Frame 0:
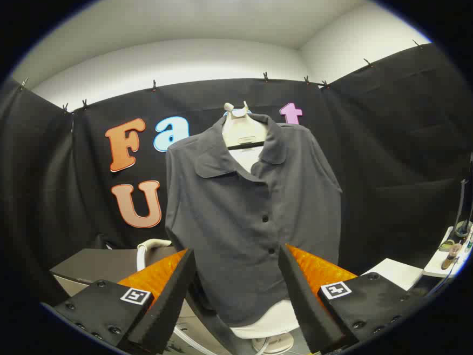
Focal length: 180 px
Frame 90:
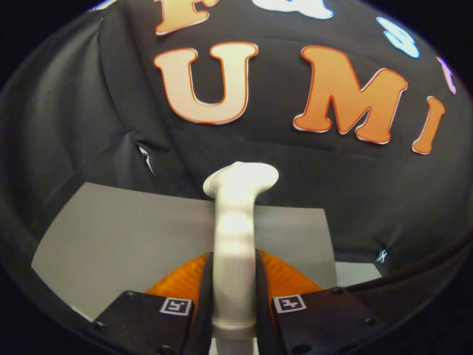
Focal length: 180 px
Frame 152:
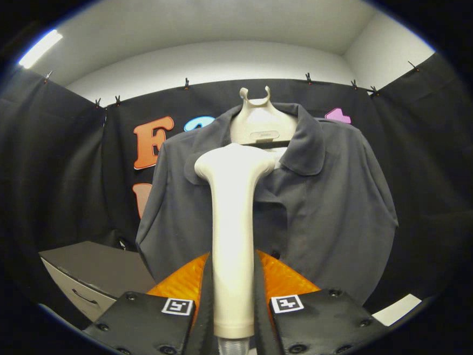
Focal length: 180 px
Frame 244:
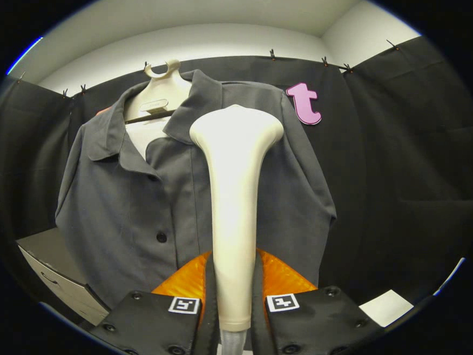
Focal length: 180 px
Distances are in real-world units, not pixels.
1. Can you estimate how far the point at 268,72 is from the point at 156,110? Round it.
About 37 in.
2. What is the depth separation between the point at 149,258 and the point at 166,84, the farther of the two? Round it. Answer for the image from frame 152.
About 33 in.
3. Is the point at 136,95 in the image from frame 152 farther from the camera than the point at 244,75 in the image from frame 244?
Yes.
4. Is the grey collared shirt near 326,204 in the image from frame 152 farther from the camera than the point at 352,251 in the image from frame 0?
No.
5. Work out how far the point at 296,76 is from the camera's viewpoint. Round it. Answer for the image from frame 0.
About 50 in.
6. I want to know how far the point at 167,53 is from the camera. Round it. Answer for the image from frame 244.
About 35 in.
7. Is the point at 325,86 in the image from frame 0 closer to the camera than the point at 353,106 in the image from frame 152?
No.
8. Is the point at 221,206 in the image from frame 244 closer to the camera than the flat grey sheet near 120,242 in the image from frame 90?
Yes.
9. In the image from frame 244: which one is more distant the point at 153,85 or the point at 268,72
The point at 268,72.
